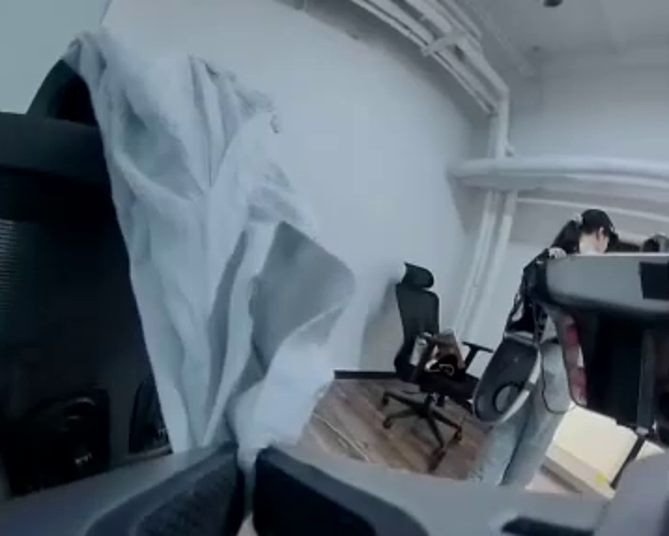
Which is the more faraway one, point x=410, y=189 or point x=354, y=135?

point x=410, y=189

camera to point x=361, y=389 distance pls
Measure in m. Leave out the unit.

2.26

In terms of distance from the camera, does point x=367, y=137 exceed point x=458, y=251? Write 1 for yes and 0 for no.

0

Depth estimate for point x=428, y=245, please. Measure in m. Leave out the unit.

2.71

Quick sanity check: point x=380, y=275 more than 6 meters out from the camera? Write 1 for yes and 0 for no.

0

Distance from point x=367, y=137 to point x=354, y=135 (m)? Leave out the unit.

0.12

